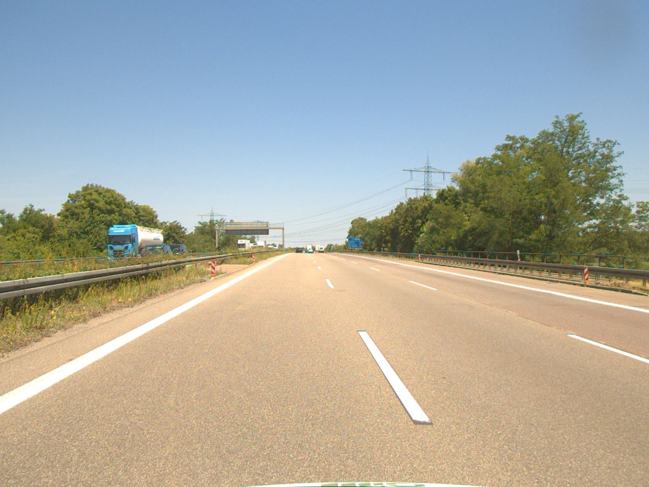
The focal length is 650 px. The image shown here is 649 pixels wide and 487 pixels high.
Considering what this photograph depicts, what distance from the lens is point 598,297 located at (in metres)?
19.6

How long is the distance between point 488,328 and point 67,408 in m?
8.03

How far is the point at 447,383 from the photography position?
23.8 feet

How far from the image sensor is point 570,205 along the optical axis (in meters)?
54.9

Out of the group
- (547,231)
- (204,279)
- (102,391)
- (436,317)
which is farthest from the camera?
(547,231)

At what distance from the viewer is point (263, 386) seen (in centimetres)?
715

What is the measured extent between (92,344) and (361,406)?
5.49 m

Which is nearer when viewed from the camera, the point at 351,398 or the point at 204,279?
the point at 351,398

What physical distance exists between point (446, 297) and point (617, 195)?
1725 inches

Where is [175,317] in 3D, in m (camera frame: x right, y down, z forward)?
(-3.08, 1.46, 13.57)

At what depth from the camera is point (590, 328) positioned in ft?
40.9

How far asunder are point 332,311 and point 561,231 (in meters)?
44.5

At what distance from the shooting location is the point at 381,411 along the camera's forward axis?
606 cm

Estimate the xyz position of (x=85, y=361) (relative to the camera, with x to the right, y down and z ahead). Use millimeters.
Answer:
(-3201, 1508, 8853)

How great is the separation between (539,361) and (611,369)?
35.6 inches

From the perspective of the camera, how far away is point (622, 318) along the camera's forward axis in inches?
557

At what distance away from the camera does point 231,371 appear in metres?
7.90

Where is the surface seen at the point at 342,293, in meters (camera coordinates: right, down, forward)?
(0.56, 1.49, 20.48)

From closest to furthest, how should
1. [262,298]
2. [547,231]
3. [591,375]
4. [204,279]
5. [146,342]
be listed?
1. [591,375]
2. [146,342]
3. [262,298]
4. [204,279]
5. [547,231]

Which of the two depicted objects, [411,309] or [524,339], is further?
[411,309]

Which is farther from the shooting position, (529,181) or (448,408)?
(529,181)

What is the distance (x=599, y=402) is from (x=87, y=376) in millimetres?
5587

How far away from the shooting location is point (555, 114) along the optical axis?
60.0 meters
